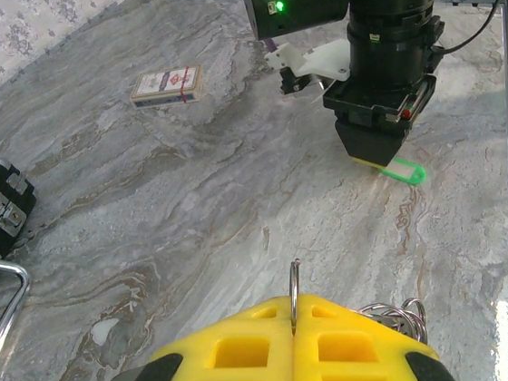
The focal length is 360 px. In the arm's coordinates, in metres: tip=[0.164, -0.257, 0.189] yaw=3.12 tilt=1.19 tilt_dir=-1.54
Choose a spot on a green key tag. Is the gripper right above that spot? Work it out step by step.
Green key tag: pixel (400, 169)
Spot straight below the gripper: below the image
Gap right in the image ~ 0.084 m
Gap up in the image ~ 0.203 m
Image right, in the arm's axes = (cos(yaw), sin(yaw)) = (cos(3.12), sin(3.12)) = (-1.000, 0.022)
Image up, in the arm's axes = (-sin(yaw), cos(yaw)) = (-0.022, -1.000)
Move = gap right * image right + gap up * image up = 0.084 * (-1.000, 0.022) + 0.203 * (-0.022, -1.000) = (-0.088, -0.201) m
Target = tip + move = (0.164, -0.257) + (-0.088, -0.201) = (0.076, -0.458) m
Length of the move = sqrt((-0.088)**2 + (-0.201)**2) = 0.219 m
Lined up (within 0.02 m)? 0.219 >= 0.02, so no
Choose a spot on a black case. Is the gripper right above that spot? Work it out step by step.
Black case: pixel (13, 191)
Spot straight below the gripper: below the image
Gap right in the image ~ -0.288 m
Gap up in the image ~ 0.187 m
Image right, in the arm's axes = (cos(yaw), sin(yaw)) = (cos(3.12), sin(3.12)) = (-1.000, 0.022)
Image up, in the arm's axes = (-sin(yaw), cos(yaw)) = (-0.022, -1.000)
Move = gap right * image right + gap up * image up = -0.288 * (-1.000, 0.022) + 0.187 * (-0.022, -1.000) = (0.284, -0.193) m
Target = tip + move = (0.164, -0.257) + (0.284, -0.193) = (0.448, -0.450) m
Length of the move = sqrt(0.284**2 + (-0.193)**2) = 0.343 m
Lined up (within 0.02 m)? 0.343 >= 0.02, so no
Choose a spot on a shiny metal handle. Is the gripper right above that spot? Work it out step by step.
Shiny metal handle: pixel (3, 266)
Spot straight below the gripper: below the image
Gap right in the image ~ -0.269 m
Gap up in the image ~ 0.114 m
Image right, in the arm's axes = (cos(yaw), sin(yaw)) = (cos(3.12), sin(3.12)) = (-1.000, 0.022)
Image up, in the arm's axes = (-sin(yaw), cos(yaw)) = (-0.022, -1.000)
Move = gap right * image right + gap up * image up = -0.269 * (-1.000, 0.022) + 0.114 * (-0.022, -1.000) = (0.266, -0.120) m
Target = tip + move = (0.164, -0.257) + (0.266, -0.120) = (0.430, -0.377) m
Length of the move = sqrt(0.266**2 + (-0.120)**2) = 0.292 m
Lined up (within 0.02 m)? 0.292 >= 0.02, so no
